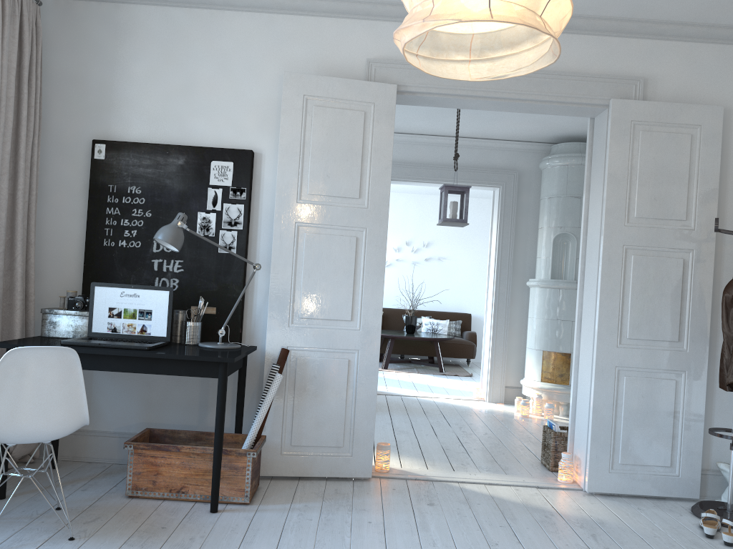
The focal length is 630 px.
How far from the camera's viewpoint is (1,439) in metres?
2.52

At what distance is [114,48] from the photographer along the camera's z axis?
381 cm

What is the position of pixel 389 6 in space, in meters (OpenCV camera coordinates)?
(0.13, -1.64, 3.73)

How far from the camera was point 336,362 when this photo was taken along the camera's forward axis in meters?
3.70

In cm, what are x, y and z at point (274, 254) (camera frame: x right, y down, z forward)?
(-53, -18, 363)

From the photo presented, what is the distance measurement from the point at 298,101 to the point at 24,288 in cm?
189

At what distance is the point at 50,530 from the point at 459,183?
5.18 meters

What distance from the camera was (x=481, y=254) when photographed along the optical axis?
10842 mm

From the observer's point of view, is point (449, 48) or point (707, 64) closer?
point (449, 48)

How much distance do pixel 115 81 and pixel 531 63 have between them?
3.21m

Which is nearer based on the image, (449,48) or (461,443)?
(449,48)

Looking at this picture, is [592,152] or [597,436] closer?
[597,436]

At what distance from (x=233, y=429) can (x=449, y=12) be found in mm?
3158

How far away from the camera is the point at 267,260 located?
12.5ft

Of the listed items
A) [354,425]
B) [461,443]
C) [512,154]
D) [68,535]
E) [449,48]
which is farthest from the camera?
[512,154]

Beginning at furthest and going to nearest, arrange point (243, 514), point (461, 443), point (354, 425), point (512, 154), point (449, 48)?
point (512, 154) → point (461, 443) → point (354, 425) → point (243, 514) → point (449, 48)

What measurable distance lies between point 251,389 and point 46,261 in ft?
4.76

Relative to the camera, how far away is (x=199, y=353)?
10.3ft

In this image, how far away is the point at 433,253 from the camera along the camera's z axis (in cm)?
1083

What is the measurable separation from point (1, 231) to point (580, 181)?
16.6 feet

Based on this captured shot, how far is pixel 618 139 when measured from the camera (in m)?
3.74

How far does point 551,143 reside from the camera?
267 inches

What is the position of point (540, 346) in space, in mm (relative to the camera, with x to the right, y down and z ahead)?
(1740, 604, 6364)
